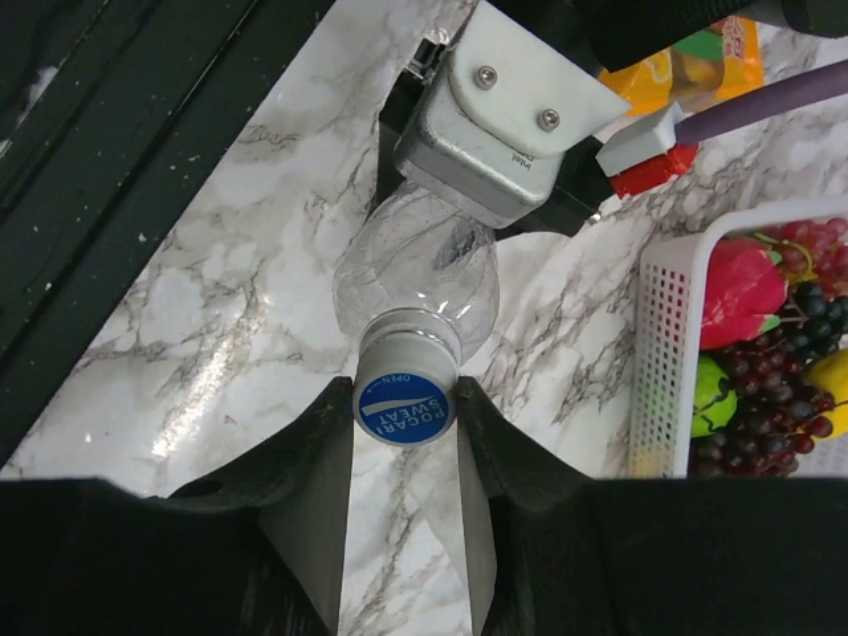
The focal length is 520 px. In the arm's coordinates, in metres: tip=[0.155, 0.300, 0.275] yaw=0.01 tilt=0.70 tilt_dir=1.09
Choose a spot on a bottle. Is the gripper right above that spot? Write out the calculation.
Bottle: at (416, 290)
Spot straight below the gripper: (406, 389)
Offset right in the picture ≈ 0.014 m
Offset up in the picture ≈ 0.022 m
Picture right, in the arm's axes = (cos(yaw), sin(yaw)) = (cos(0.01), sin(0.01)) = (1.000, 0.010)
Picture up, in the arm's axes = (-sin(yaw), cos(yaw)) = (-0.010, 1.000)
Move = offset right × picture right + offset up × picture up = 0.014 × (1.000, 0.010) + 0.022 × (-0.010, 1.000) = (0.014, 0.022) m
Goal = tip + move = (0.155, 0.300) + (0.014, 0.022) = (0.169, 0.322) m
Length of the move = √(0.014² + 0.022²) = 0.026 m
Lined up (within 0.02 m)? 0.026 ≥ 0.02, so no
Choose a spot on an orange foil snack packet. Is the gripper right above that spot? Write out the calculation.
Orange foil snack packet: at (710, 66)
Spot straight below the gripper: (406, 389)
Offset right in the picture ≈ 0.297 m
Offset up in the picture ≈ 0.135 m
Picture right, in the arm's axes = (cos(yaw), sin(yaw)) = (cos(0.01), sin(0.01)) = (1.000, 0.010)
Picture up, in the arm's axes = (-sin(yaw), cos(yaw)) = (-0.010, 1.000)
Move = offset right × picture right + offset up × picture up = 0.297 × (1.000, 0.010) + 0.135 × (-0.010, 1.000) = (0.296, 0.138) m
Goal = tip + move = (0.155, 0.300) + (0.296, 0.138) = (0.451, 0.438) m
Length of the move = √(0.296² + 0.138²) = 0.327 m
Lined up (within 0.02 m)? 0.327 ≥ 0.02, so no
